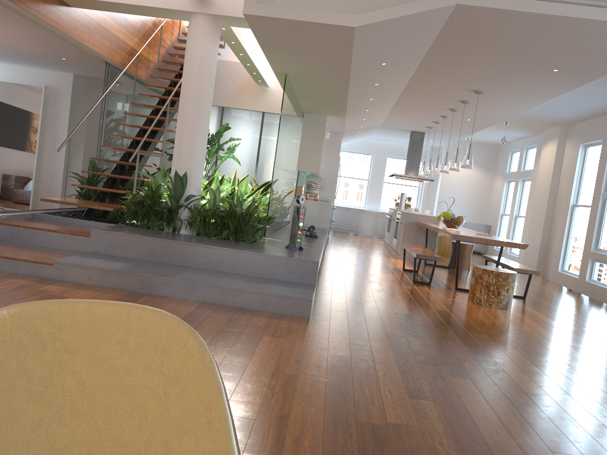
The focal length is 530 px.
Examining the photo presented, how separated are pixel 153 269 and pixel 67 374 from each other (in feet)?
11.9

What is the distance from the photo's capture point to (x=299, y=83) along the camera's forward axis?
21.3 ft

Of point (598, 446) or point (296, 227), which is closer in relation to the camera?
point (598, 446)

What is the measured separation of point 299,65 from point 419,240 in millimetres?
4556

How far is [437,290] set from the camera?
6.32m

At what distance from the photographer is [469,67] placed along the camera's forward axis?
567cm

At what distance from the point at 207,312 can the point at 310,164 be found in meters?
5.41

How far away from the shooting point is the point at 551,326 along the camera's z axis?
16.6 ft

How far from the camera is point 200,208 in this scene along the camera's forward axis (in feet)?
17.4

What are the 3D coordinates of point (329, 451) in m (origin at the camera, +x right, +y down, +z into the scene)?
(0.10, 0.86, 2.03)

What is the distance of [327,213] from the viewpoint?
8957 mm

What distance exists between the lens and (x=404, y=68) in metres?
5.87

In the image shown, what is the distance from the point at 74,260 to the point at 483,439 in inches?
134

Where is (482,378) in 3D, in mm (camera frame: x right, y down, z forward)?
(1084, 916, 3178)

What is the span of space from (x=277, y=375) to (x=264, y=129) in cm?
733

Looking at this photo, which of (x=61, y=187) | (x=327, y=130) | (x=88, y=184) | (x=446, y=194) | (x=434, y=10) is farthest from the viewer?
(x=446, y=194)

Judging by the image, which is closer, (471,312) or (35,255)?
(35,255)

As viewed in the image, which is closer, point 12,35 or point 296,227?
point 296,227

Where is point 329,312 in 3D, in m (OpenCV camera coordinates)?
(0.22, 0.71, 4.38)

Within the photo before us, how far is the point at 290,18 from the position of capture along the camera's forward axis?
405cm

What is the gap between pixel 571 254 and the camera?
28.2ft

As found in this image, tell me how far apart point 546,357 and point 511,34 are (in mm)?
2663

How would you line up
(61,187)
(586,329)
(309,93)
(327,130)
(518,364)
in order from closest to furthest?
1. (518,364)
2. (586,329)
3. (309,93)
4. (61,187)
5. (327,130)
